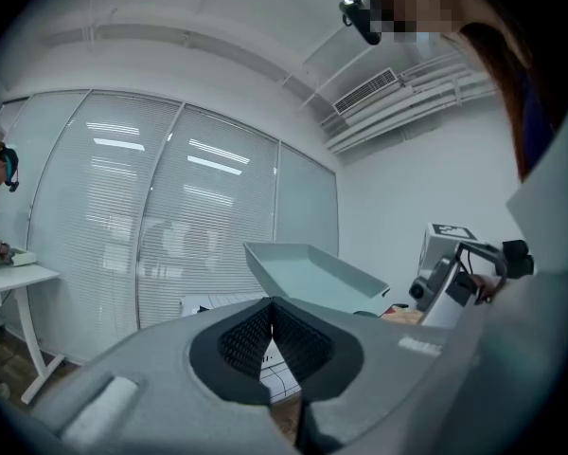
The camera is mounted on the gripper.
| sensor-to-pan at pixel (314, 276) distance (mm) | 259 |
| the surface at (320, 296)/the surface at (201, 221) farther from lens | surface at (201, 221) |
| viewer distance to the surface at (241, 282) (mm) | 1095 |
| foreground pick, the surface at (313, 102) vs the surface at (149, 271) | surface at (149, 271) |
| the surface at (261, 181) depth (from camera) (mm) | 1320 |
| the surface at (377, 206) depth from viewpoint (mm) | 1725 |
| the surface at (377, 206) ↔ the pan at pixel (314, 276) distance (mm) | 1921 |
